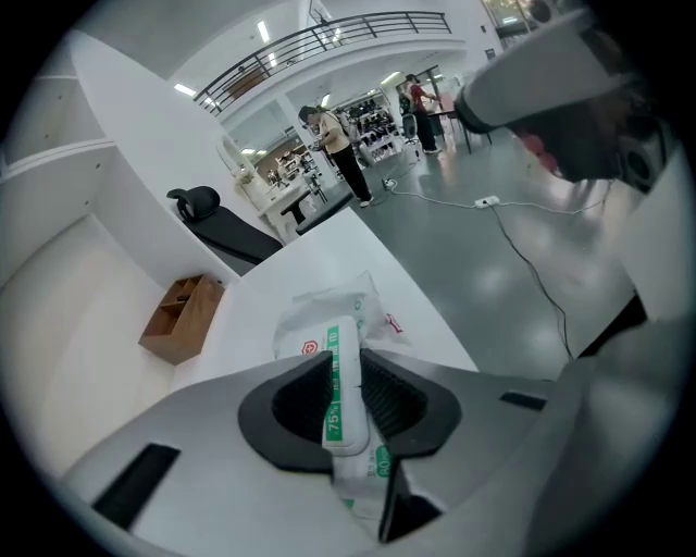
Seen from the camera, of pixel (209, 212) and pixel (446, 153) the further one is pixel (446, 153).
Going straight from pixel (247, 170) to pixel (497, 287) covers 1974 mm.
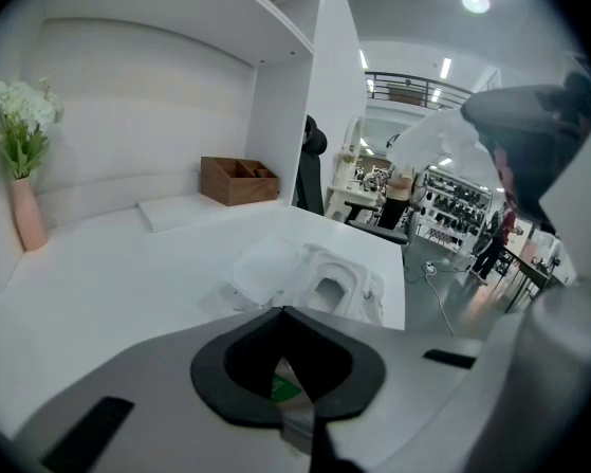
Seen from the camera, of pixel (380, 149) and pixel (182, 251) the further one is pixel (380, 149).
Going straight from pixel (295, 189) to pixel (380, 149) covers 4149 mm.
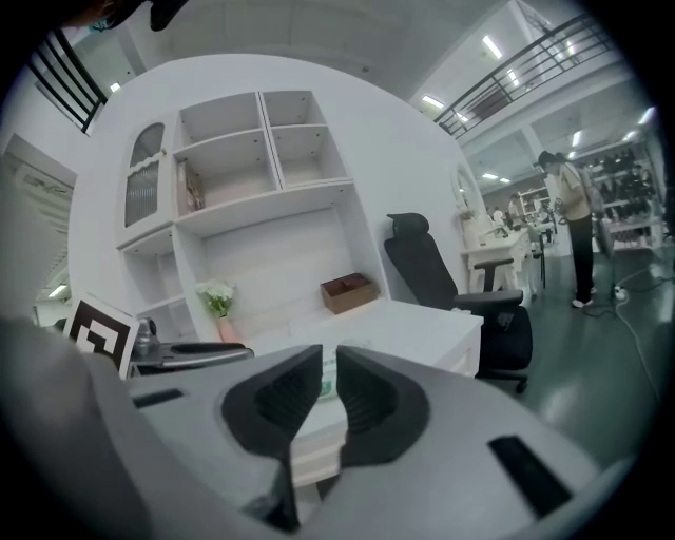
Seen from the camera, of pixel (465, 295) and pixel (326, 190) the further one is pixel (326, 190).
Going straight from pixel (288, 315) to pixel (326, 190) covers 582 mm.
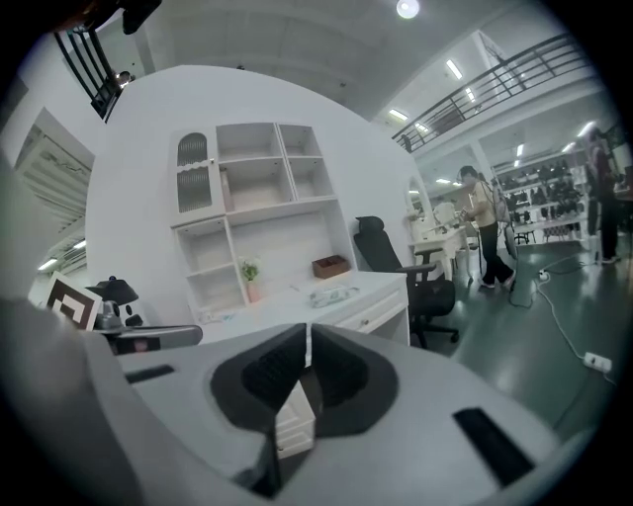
Seen from the camera, of pixel (285, 224) and pixel (218, 175) the further one is pixel (285, 224).
Going straight from pixel (202, 208) to pixel (218, 175) covers 198 mm.
